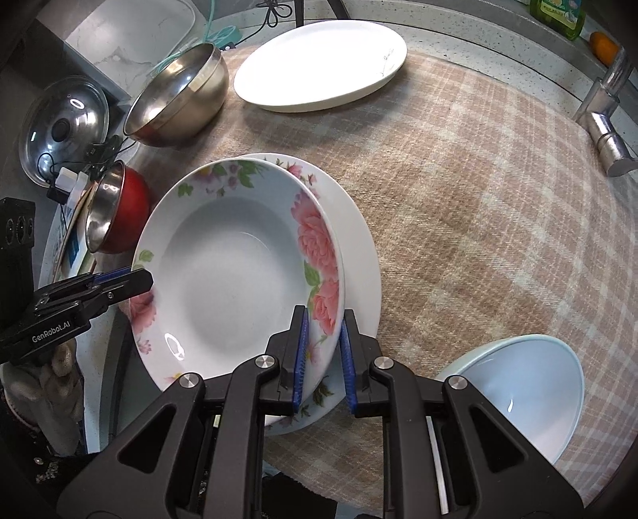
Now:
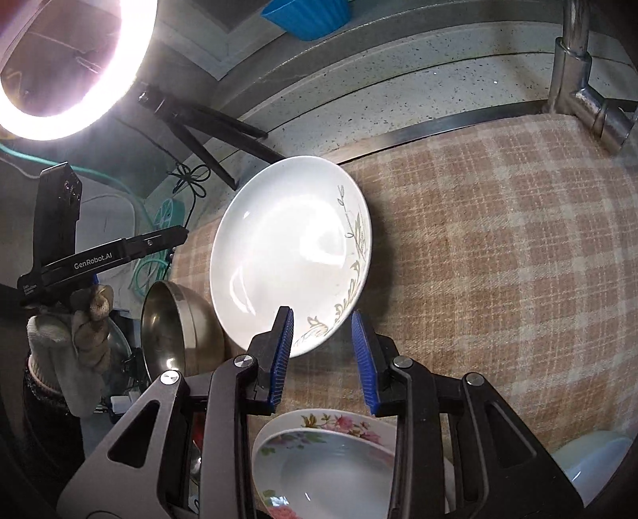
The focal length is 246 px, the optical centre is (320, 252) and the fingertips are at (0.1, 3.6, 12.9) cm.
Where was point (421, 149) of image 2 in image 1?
[460, 69]
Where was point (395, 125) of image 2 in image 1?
[451, 60]
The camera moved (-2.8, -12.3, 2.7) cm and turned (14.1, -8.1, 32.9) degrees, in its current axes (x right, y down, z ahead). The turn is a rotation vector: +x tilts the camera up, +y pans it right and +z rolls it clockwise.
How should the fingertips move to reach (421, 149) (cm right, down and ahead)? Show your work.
In image 1: (460, 69)
Lens distortion: too large to triangulate
Depth ≈ 18.6 cm
Right of the camera ≈ 8.7 cm
Down from the camera ≈ -8.8 cm
From the fingertips = (right, down, depth) - fingertips = (8.7, -8.8, 18.6) - (0.1, 3.6, 12.9) = (8.6, -12.4, 5.7) cm
If I closed now, would that point be between the fingertips? no
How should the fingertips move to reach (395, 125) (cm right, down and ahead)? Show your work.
In image 1: (451, 60)
Lens distortion: too large to triangulate
Depth ≈ 23.8 cm
Right of the camera ≈ 8.4 cm
Down from the camera ≈ -14.1 cm
From the fingertips = (right, down, depth) - fingertips = (8.4, -14.1, 23.8) - (0.1, 3.6, 12.9) = (8.3, -17.7, 10.9) cm
If I closed now, would that point be between the fingertips? no
